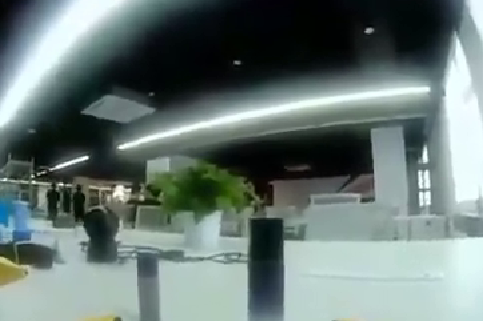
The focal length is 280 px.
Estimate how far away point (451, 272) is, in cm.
39.9
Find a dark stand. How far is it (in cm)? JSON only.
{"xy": [102, 233], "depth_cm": 62.3}
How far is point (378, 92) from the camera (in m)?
3.42
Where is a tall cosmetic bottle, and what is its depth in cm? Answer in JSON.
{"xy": [266, 284], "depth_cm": 21.9}
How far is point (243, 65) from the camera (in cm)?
312.3
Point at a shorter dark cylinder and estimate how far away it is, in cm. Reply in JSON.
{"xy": [148, 287], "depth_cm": 28.7}
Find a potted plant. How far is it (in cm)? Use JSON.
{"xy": [204, 193], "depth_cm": 94.4}
